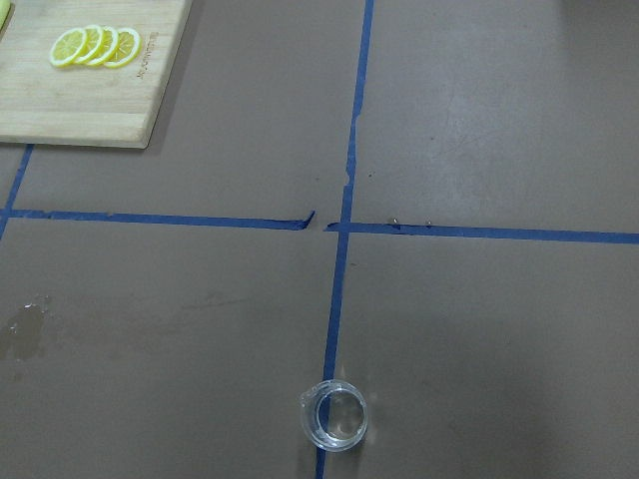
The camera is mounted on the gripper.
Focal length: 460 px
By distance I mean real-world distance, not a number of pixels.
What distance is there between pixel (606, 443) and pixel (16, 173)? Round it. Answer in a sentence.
The distance of pixel (606, 443) from pixel (16, 173) is about 0.66 metres.
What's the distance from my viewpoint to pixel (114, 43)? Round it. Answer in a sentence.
In this image, the depth of pixel (114, 43) is roughly 0.56 metres.
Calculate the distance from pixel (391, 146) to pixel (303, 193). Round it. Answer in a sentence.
Pixel (391, 146) and pixel (303, 193) are 0.10 metres apart.
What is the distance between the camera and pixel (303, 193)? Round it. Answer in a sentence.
In camera coordinates, pixel (303, 193) has a depth of 0.48 metres.
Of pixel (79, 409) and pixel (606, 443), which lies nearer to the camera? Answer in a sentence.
Comparing pixel (79, 409) and pixel (606, 443), the smaller distance from the camera belongs to pixel (606, 443).
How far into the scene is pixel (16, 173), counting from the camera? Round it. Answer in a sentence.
The distance between the lens and pixel (16, 173) is 0.55 metres.
